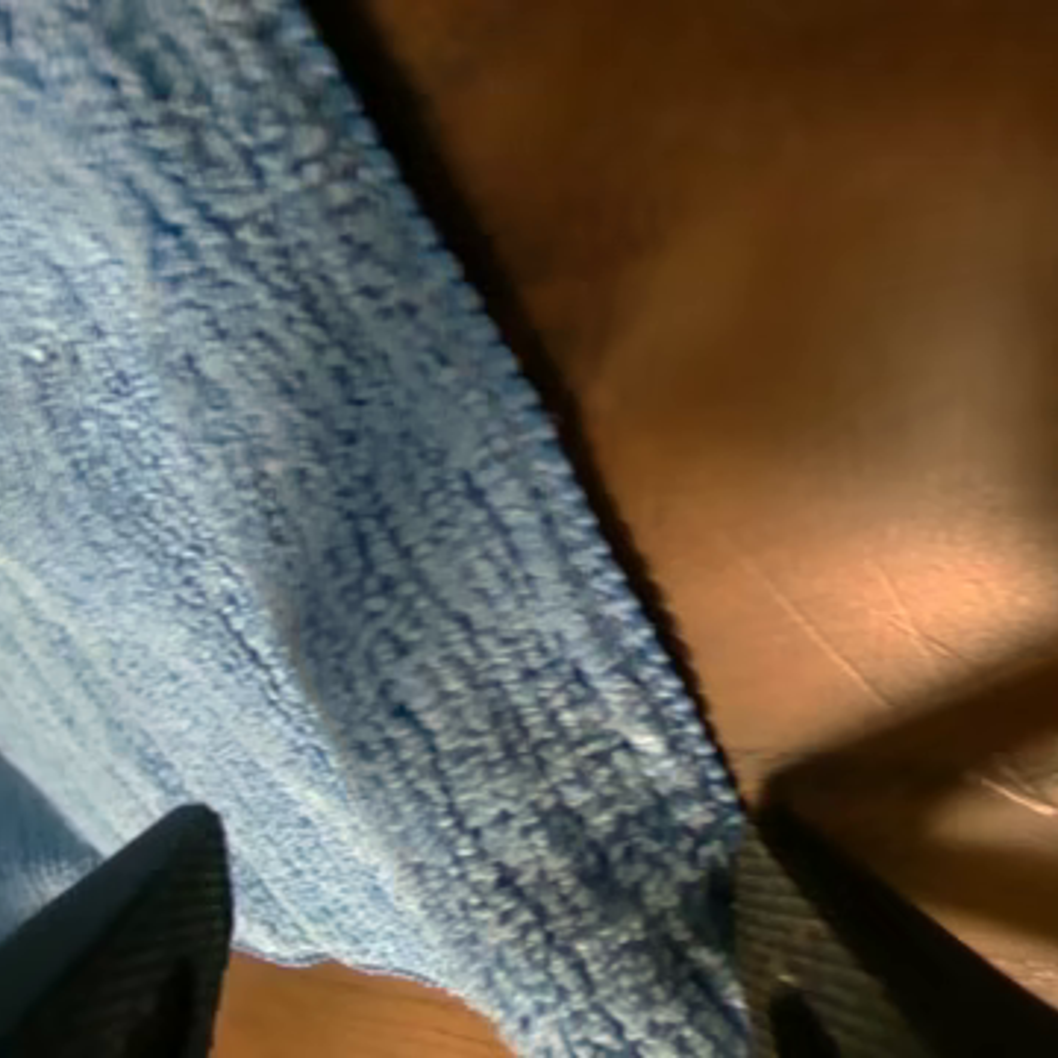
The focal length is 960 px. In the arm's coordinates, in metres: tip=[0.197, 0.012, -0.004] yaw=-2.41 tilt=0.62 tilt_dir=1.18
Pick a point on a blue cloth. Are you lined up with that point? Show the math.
Blue cloth: pixel (13, 268)
Where the gripper would land if lowered vertically: (545, 781)
Offset right in the picture ≈ -0.077 m
Offset up in the picture ≈ 0.038 m
Picture right, in the arm's axes = (cos(yaw), sin(yaw)) = (cos(-2.41), sin(-2.41)) = (-0.744, -0.668)
Picture up, in the arm's axes = (-sin(yaw), cos(yaw)) = (0.668, -0.744)
Move = offset right · picture right + offset up · picture up = -0.077 · (-0.744, -0.668) + 0.038 · (0.668, -0.744) = (0.083, 0.023) m
New position = tip + move = (0.197, 0.012) + (0.083, 0.023) = (0.280, 0.035) m
Length of the move = √(0.083² + 0.023²) = 0.086 m
Lined up (within 0.02 m)? 0.086 ≥ 0.02, so no
